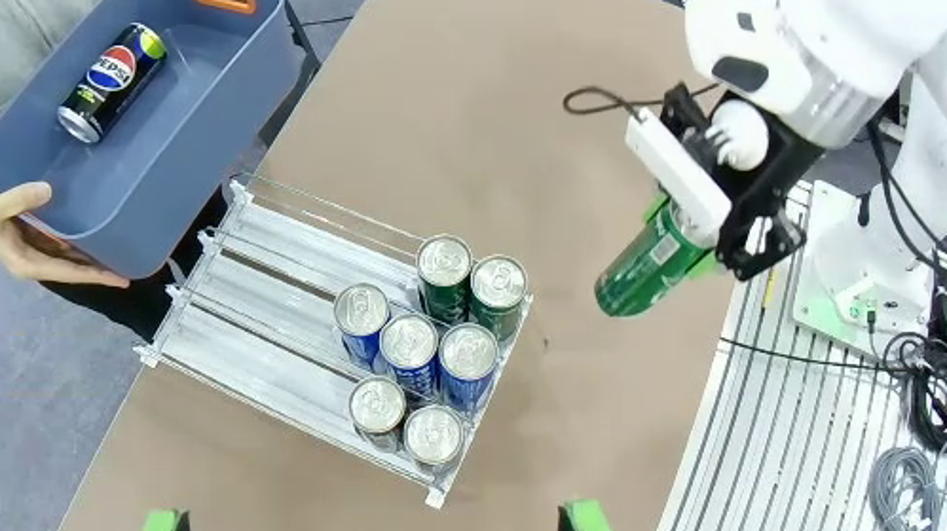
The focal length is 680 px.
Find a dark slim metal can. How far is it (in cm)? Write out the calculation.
Position in the image: (443, 262)
Edges: (420, 279), (467, 279)
Apparent span = 467 − 420 = 47 px
Actual span ≈ 4.3 cm
Depth = focal length × actual span ÷ apparent span = 680 × 4.3 ÷ 47 = 62.2 cm
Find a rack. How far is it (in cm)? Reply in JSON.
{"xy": [249, 329], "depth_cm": 76.5}
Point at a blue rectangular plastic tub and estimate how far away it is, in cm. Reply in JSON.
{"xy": [211, 129], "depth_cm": 55.7}
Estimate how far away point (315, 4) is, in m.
2.151
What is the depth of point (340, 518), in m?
0.687
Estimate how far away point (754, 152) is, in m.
0.339
